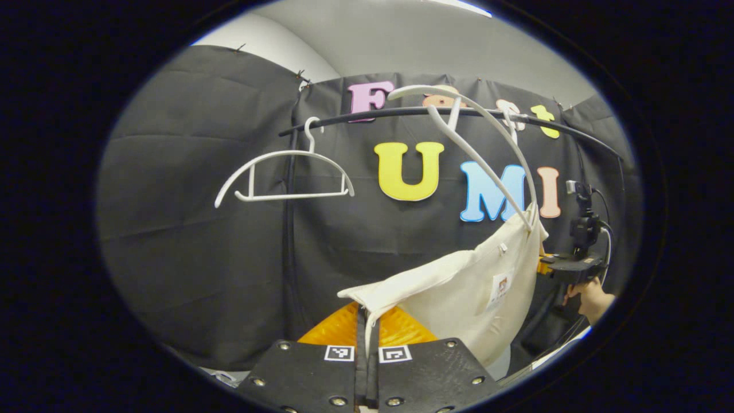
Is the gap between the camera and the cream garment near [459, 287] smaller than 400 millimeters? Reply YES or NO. YES
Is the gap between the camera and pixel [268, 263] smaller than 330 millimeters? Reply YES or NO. NO
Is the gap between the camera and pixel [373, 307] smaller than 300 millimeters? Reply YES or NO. YES
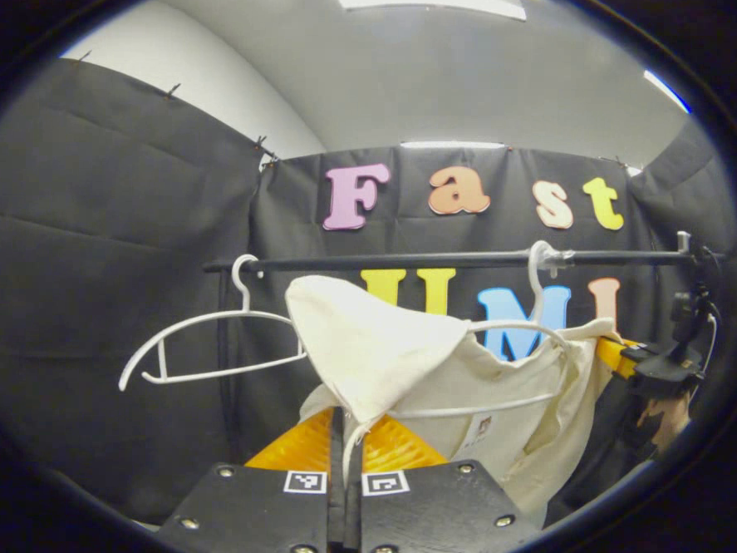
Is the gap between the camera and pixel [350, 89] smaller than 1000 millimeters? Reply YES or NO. NO
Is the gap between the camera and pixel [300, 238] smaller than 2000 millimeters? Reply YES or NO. YES
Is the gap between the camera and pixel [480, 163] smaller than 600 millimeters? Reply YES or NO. NO
